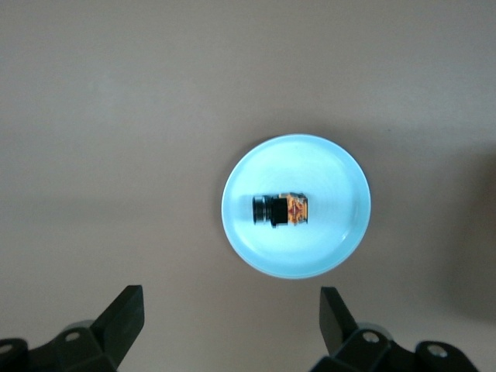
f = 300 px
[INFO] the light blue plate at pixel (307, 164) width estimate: 18.4 cm
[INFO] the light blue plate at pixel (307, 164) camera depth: 37.4 cm
